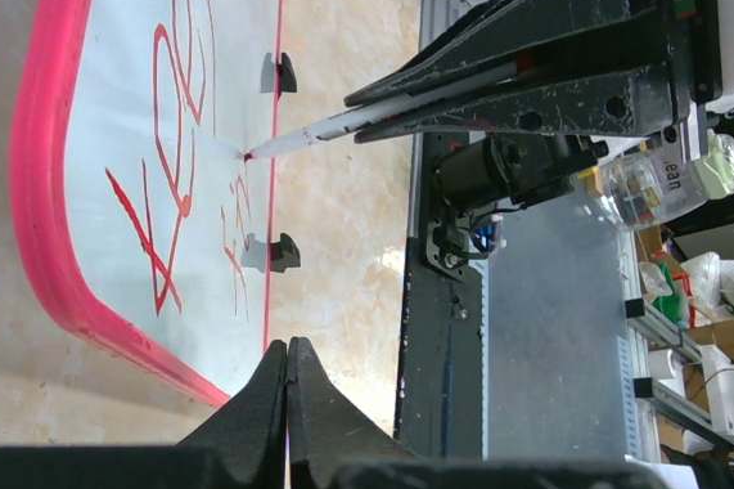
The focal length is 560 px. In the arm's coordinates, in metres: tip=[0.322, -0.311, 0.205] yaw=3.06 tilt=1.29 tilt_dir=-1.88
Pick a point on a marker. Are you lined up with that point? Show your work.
Marker: pixel (350, 121)
Spot straight below the gripper: (70, 413)
Gap right in the picture ~ 0.059 m
Gap up in the picture ~ 0.116 m
Picture right, in the arm's axes = (cos(yaw), sin(yaw)) = (cos(3.06), sin(3.06)) = (-0.997, 0.082)
Picture up, in the arm's axes = (-sin(yaw), cos(yaw)) = (-0.082, -0.997)
Move = gap right * picture right + gap up * picture up = 0.059 * (-0.997, 0.082) + 0.116 * (-0.082, -0.997) = (-0.068, -0.111) m
New position = tip + move = (0.322, -0.311) + (-0.068, -0.111) = (0.254, -0.422) m
Length of the move = sqrt((-0.068)**2 + (-0.111)**2) = 0.130 m
Lined up (within 0.02 m)? 0.130 >= 0.02, so no
